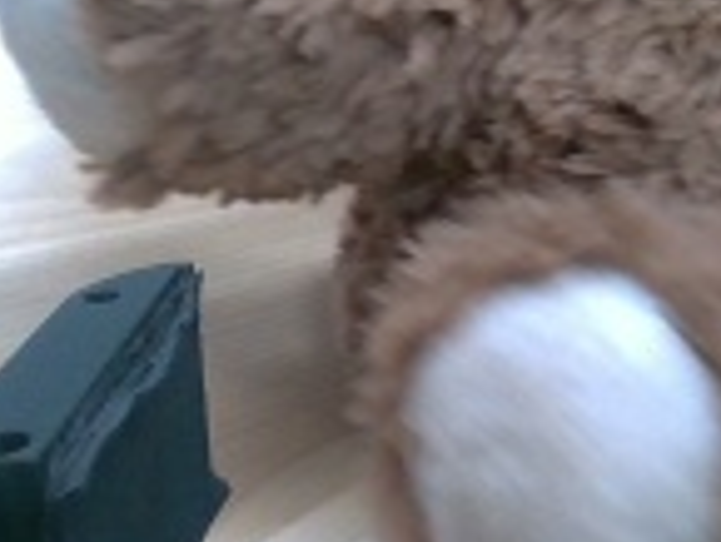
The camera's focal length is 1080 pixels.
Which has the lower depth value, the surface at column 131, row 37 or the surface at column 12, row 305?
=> The surface at column 131, row 37 is closer.
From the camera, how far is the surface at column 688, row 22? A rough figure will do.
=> I'd estimate 7 inches.
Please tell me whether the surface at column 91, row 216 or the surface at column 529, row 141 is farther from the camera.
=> The surface at column 91, row 216, by depth.
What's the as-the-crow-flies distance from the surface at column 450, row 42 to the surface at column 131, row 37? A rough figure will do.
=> The distance is about 2 inches.
